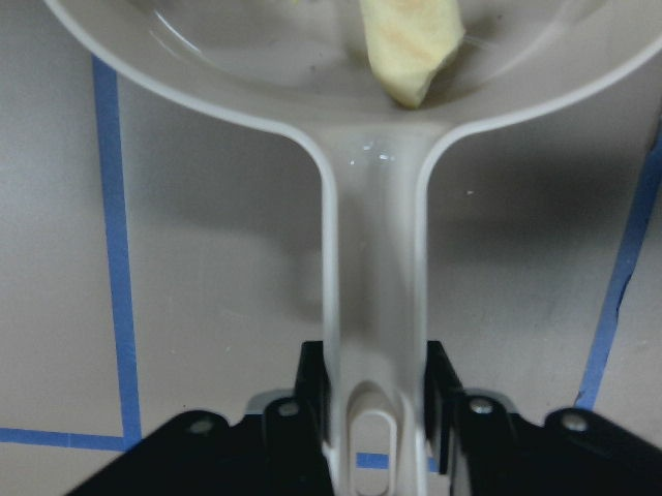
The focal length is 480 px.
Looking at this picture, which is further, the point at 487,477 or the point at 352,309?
the point at 352,309

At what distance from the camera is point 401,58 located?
16.6cm

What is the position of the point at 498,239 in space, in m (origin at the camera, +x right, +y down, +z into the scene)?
(0.073, -0.004, 0.222)

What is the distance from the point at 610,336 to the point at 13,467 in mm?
324

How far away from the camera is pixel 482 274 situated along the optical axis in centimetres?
22.8

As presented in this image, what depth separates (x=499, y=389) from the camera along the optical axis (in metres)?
0.249

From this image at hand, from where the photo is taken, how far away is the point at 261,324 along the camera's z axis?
0.776ft

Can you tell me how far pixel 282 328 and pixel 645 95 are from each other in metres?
0.191

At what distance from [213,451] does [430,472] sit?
20.0cm

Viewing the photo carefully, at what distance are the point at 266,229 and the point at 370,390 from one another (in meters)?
0.097

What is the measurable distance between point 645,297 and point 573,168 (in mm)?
76

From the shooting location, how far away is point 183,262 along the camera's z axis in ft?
0.743

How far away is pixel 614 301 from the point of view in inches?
9.17

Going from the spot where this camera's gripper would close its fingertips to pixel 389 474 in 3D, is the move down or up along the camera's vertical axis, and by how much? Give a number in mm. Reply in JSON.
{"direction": "down", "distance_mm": 32}

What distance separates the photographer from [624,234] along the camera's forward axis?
8.74 inches

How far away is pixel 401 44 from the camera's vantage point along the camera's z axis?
16.4cm

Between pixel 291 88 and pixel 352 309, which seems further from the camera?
pixel 291 88

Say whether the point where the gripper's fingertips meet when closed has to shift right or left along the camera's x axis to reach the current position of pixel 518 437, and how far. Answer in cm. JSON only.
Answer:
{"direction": "right", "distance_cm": 2.5}

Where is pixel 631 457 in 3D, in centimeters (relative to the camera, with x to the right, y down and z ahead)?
(5.5, 4.0, 9.1)

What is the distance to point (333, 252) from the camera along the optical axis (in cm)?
14.1

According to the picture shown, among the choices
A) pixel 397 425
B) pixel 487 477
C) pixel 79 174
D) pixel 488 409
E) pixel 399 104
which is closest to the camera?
pixel 487 477

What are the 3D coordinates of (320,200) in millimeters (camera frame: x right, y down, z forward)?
(-8, -20, 213)

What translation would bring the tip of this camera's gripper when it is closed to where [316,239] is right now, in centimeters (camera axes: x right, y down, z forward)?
(-2.2, -4.2, 6.3)

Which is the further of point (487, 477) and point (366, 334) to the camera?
point (366, 334)

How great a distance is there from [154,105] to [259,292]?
95 millimetres

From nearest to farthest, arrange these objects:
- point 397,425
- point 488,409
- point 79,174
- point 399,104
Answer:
point 488,409
point 397,425
point 399,104
point 79,174

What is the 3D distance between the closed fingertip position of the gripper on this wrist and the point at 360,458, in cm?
12.3
